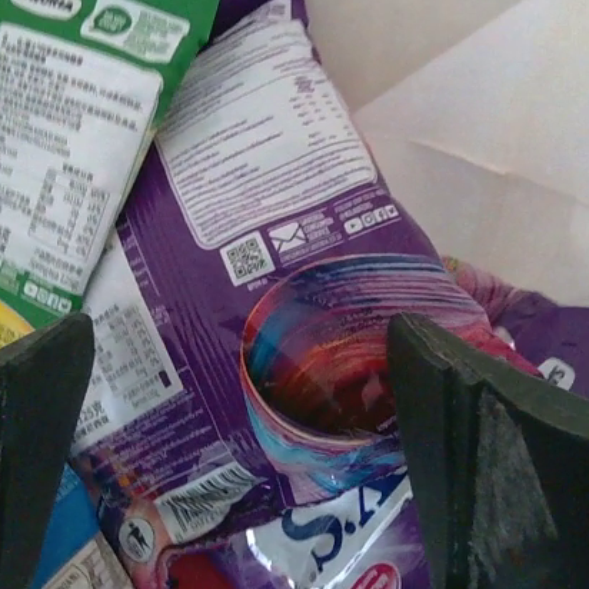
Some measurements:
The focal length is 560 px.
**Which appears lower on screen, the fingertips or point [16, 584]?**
point [16, 584]

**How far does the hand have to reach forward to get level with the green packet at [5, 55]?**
67 millimeters

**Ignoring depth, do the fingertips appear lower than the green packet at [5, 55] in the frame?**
yes

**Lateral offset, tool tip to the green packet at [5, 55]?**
left by 68 millimeters

